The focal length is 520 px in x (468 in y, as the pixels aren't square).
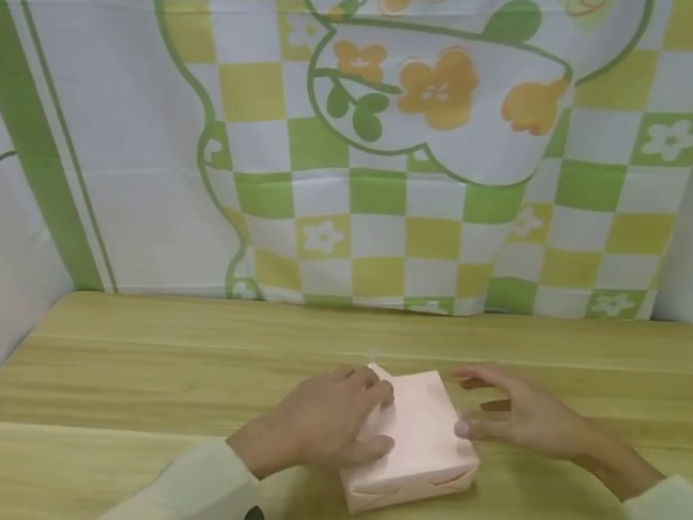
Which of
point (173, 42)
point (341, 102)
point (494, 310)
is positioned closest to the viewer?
point (173, 42)

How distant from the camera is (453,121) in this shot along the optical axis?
572 millimetres

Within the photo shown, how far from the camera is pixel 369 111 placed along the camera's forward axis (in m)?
0.588

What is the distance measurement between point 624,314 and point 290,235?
1.634 feet

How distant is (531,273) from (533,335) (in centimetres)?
9.4

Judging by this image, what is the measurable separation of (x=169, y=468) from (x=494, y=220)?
460 mm

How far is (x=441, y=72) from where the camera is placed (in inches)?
21.24

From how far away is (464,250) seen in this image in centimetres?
67.8

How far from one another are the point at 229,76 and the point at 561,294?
0.546 meters

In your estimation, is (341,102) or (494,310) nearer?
(341,102)

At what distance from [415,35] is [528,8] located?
113 millimetres

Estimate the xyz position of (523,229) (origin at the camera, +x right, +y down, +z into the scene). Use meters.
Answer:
(0.242, -0.047, 0.697)

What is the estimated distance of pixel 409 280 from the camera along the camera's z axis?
71.9cm

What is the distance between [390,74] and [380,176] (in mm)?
138

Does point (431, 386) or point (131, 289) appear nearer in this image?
point (431, 386)

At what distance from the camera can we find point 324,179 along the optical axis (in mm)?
648

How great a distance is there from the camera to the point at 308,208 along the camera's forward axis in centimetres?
66.8

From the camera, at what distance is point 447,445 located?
51.0 centimetres

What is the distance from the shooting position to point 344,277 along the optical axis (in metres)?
0.731

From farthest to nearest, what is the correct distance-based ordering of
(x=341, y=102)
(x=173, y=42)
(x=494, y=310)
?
(x=494, y=310) > (x=341, y=102) > (x=173, y=42)

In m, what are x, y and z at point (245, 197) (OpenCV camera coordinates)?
(-0.130, -0.089, 0.663)

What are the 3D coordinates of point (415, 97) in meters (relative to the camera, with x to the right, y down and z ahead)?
(0.077, -0.201, 0.564)

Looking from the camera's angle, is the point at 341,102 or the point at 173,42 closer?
the point at 173,42
